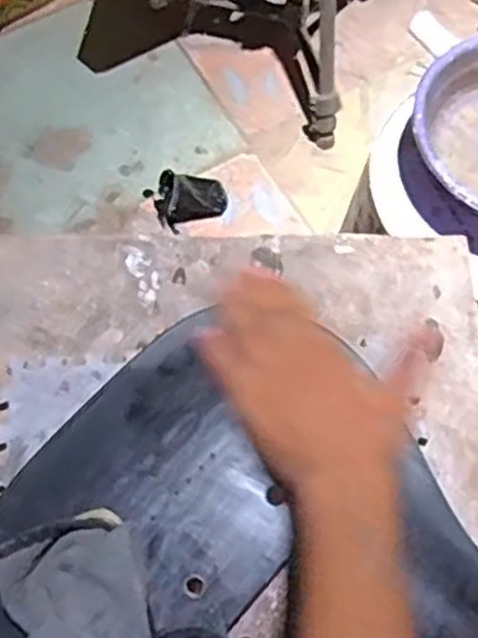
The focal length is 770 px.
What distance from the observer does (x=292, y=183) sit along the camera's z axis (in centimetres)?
111.2

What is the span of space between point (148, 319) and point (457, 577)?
0.278 meters

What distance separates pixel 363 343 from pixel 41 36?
0.879m

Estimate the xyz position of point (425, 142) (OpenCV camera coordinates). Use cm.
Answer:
(16.2, -15.5, 67.5)

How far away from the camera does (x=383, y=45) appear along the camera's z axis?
121.6 centimetres

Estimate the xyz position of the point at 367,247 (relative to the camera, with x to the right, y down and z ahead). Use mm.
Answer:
(102, -57, 618)

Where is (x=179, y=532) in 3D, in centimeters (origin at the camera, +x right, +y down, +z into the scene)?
(-3.7, 13.1, 47.6)

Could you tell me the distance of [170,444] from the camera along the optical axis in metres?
0.499

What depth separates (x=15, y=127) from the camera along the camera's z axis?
1131 mm

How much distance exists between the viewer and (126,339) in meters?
0.579

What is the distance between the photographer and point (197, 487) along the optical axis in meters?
0.487

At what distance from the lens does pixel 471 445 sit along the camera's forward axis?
560mm

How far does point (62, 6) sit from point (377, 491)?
41.85 inches

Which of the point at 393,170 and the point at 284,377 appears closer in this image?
the point at 284,377

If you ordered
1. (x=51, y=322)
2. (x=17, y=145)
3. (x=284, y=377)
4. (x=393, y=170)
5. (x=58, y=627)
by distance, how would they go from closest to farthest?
(x=58, y=627) < (x=284, y=377) < (x=51, y=322) < (x=393, y=170) < (x=17, y=145)

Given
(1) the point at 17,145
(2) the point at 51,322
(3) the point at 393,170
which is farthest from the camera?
(1) the point at 17,145

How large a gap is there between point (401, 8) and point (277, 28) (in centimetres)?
21.8

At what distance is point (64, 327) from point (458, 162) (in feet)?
1.321

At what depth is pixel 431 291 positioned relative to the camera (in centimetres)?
60.4

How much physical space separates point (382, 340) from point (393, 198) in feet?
0.649

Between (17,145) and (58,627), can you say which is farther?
(17,145)

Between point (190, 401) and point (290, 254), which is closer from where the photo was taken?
point (190, 401)

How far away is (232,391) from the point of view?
496 mm
